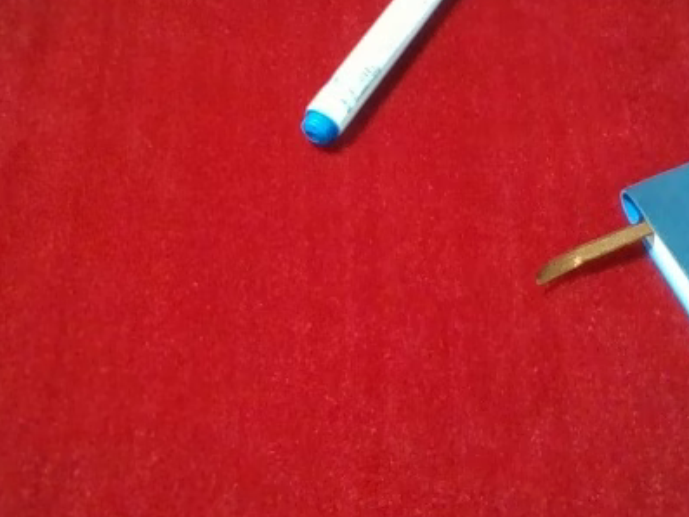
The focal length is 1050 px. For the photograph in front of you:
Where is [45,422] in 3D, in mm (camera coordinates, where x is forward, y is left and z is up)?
(358, 100, -55)

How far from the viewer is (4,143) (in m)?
0.43

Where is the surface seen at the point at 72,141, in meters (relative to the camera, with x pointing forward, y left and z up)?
(0.428, 0.110, 0.048)

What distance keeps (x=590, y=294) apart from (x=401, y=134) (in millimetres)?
102

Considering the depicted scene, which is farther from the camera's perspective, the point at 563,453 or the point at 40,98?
the point at 40,98

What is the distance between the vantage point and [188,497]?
0.34 m

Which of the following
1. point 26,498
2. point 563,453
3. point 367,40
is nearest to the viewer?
point 26,498

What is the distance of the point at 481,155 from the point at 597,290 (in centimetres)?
7.4

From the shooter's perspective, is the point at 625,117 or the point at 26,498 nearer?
the point at 26,498

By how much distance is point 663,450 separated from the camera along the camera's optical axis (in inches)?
13.46

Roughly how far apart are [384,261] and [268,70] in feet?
0.36

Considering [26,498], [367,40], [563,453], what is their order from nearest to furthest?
1. [26,498]
2. [563,453]
3. [367,40]

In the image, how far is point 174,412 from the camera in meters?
0.36

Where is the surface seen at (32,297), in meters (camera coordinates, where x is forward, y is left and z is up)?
(0.387, 0.114, -0.014)

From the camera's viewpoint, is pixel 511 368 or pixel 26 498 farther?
pixel 511 368

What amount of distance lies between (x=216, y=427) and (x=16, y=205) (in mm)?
128

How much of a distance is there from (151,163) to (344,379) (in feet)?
0.41

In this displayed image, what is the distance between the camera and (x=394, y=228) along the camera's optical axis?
15.60 inches

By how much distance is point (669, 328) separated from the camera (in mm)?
366

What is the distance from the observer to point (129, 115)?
1.426 ft

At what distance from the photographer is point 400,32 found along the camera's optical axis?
1.412ft

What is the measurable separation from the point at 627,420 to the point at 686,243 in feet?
0.22

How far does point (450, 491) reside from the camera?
337 mm
